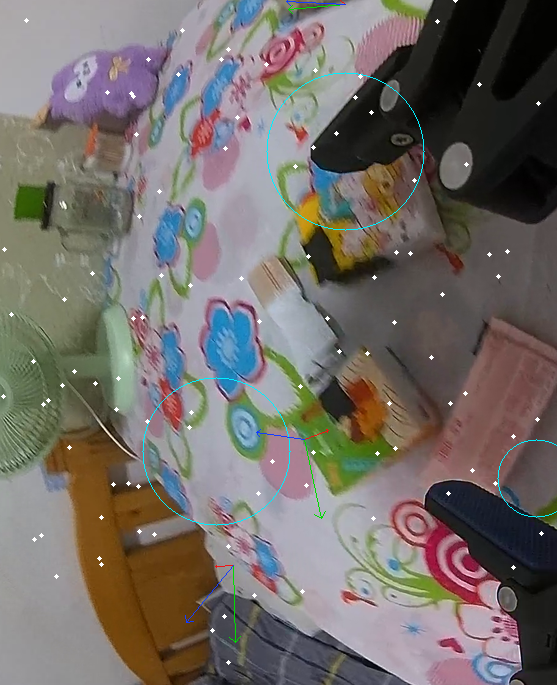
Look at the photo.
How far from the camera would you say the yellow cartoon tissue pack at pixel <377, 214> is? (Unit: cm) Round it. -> Approximately 17 cm
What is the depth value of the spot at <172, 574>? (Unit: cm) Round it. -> Approximately 75 cm
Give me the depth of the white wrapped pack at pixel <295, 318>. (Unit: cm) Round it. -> Approximately 22 cm
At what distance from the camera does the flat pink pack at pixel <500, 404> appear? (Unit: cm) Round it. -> Approximately 14 cm
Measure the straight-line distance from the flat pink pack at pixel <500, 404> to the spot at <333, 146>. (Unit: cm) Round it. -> Approximately 12 cm
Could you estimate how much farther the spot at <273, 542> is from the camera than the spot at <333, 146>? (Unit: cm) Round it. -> Approximately 19 cm
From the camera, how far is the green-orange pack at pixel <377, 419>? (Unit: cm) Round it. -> Approximately 17 cm
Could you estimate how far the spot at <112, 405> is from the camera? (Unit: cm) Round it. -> Approximately 56 cm
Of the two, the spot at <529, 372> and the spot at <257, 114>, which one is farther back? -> The spot at <257, 114>
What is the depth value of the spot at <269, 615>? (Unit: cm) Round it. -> Approximately 65 cm
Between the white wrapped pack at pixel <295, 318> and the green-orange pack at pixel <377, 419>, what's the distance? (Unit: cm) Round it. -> Approximately 8 cm
